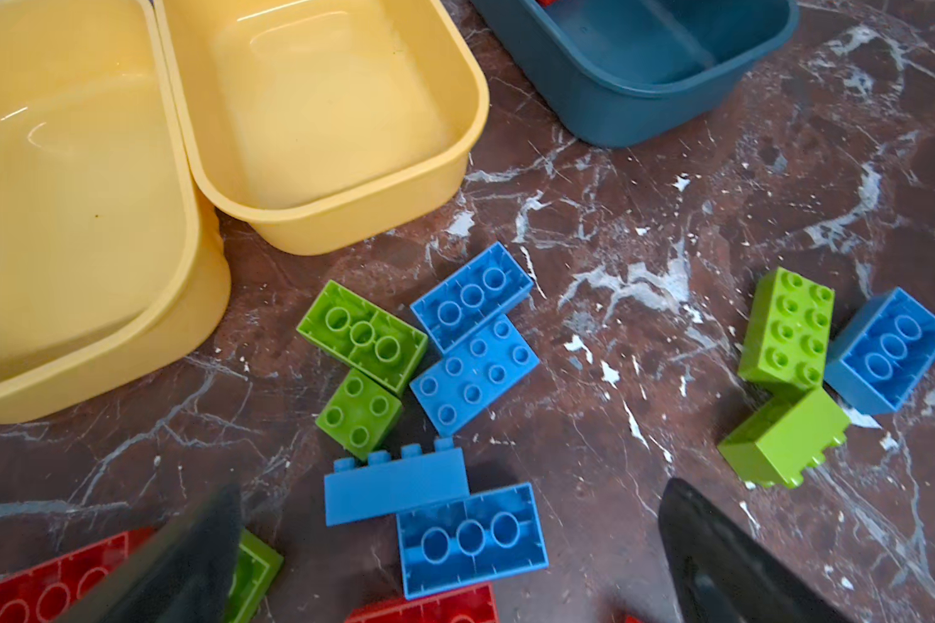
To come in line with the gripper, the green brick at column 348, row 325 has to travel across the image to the right.
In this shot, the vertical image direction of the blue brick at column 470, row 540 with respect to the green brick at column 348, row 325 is down.
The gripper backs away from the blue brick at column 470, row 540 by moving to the left.
